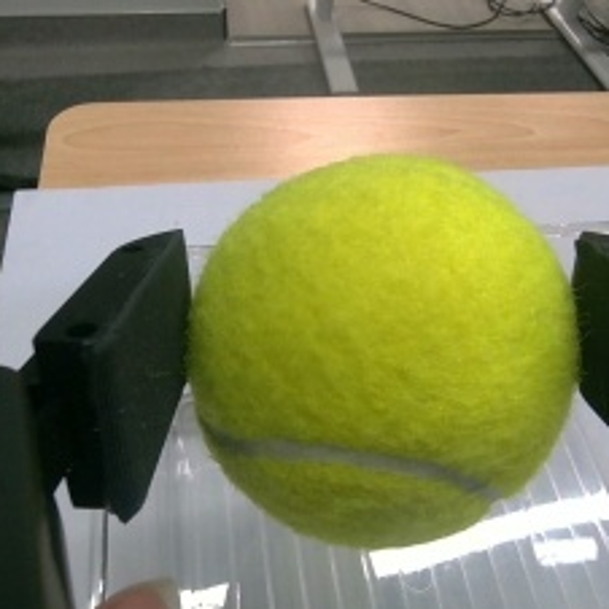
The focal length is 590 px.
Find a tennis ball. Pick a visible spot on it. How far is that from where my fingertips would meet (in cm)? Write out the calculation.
Where the fingertips would meet: at (367, 298), depth ≈ 10.8 cm
Tennis ball: at (383, 324), depth ≈ 6.8 cm
Forward = object depth - fingertip depth = 6.8 - 10.8 = -4.0 cm
Right of the fingertips ≈ 0.0 cm
Down from the fingertips ≈ 0.5 cm
Total distance = √(forward² + right² + down²) = √((-4.0)² + 0.0² + 0.5²) = 4.0 cm
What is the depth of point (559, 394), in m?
0.079
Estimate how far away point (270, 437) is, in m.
0.074
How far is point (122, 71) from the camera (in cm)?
152.4
